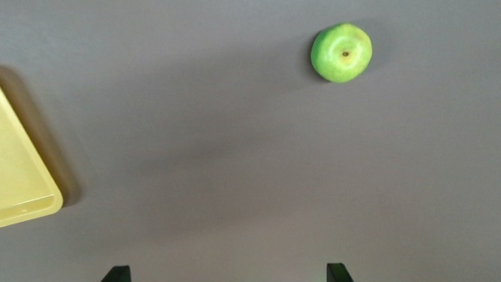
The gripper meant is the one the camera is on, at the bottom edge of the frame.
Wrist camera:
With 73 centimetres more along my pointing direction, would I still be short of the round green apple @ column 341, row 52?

no

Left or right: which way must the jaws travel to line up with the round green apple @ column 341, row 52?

right

